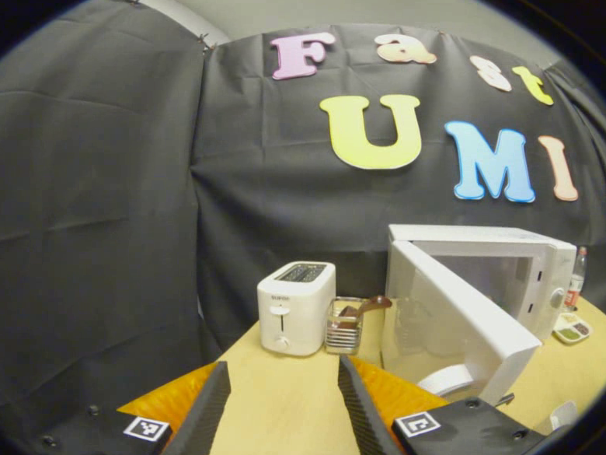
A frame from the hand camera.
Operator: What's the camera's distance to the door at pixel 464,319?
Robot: approximately 14.7 centimeters
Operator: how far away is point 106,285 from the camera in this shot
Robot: approximately 48.9 centimeters
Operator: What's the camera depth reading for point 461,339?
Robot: approximately 14.4 centimeters
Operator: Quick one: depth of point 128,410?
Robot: approximately 5.6 centimeters
